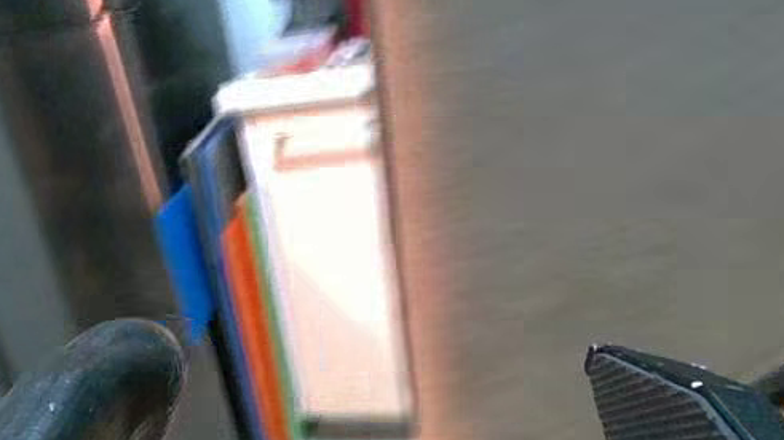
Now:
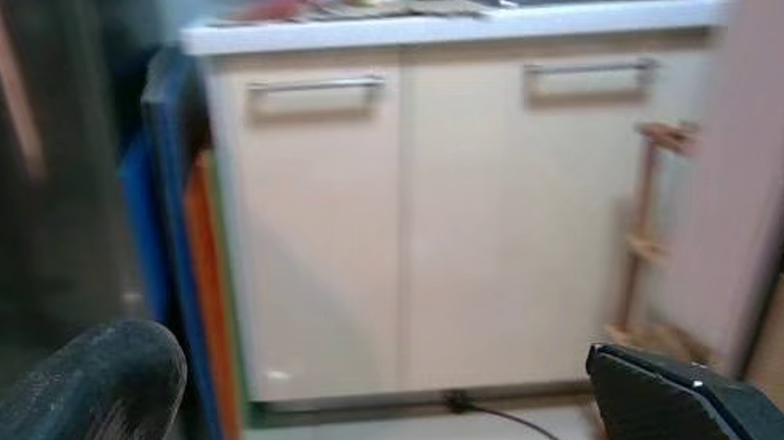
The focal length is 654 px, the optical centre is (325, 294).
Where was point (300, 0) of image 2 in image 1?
[324, 55]
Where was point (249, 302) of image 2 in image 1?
[290, 325]
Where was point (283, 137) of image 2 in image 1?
[307, 177]
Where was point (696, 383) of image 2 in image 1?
on the gripper
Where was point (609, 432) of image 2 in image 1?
on the gripper
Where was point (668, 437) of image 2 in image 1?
on the gripper
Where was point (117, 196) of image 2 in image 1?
[164, 233]
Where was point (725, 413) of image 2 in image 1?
on the gripper
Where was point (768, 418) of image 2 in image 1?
on the gripper
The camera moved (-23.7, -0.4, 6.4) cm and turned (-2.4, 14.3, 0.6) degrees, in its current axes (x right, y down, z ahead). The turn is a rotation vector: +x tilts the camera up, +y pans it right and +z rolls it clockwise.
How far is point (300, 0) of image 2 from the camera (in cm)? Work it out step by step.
In image 1: (324, 55)
Lens distortion: small
With the camera's turn undone = (324, 55) rotated by (2.4, -14.3, -0.6) degrees = (153, 16)
Shift in x = 153 - 300 = -147 px
Pixels from centre = 153 - 325 = -172 px
Depth = (focal length * move right - pixels from centre * move ahead) / shift = (654 * (-23.7) - (-172) * 6.4) / (-147) = (-15499.8 - (-1100.8)) / (-147) = -14399 / (-147) = 98.0 cm
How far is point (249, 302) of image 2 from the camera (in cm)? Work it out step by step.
In image 1: (290, 325)
Lens distortion: small
With the camera's turn undone = (290, 325) rotated by (2.4, -14.3, -0.6) degrees = (121, 299)
Shift in x = 121 - 249 = -128 px
Pixels from centre = 121 - 325 = -204 px
Depth = (focal length * move right - pixels from centre * move ahead) / shift = (654 * (-23.7) - (-204) * 6.4) / (-128) = (-15499.8 - (-1305.6)) / (-128) = -14194.2 / (-128) = 110.9 cm
